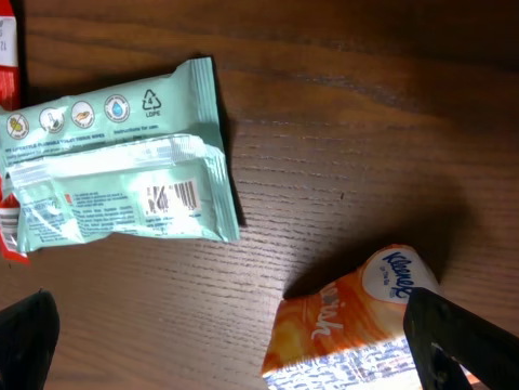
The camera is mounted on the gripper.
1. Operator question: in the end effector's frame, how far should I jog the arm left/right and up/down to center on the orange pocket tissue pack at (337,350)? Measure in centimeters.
4.0 cm right / 3.1 cm down
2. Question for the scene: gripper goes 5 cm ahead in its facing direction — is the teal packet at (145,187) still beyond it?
Yes
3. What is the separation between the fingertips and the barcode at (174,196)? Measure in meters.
0.083 m
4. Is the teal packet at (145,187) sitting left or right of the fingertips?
Left
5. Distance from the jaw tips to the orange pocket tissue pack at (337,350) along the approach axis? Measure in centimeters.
1.8 cm
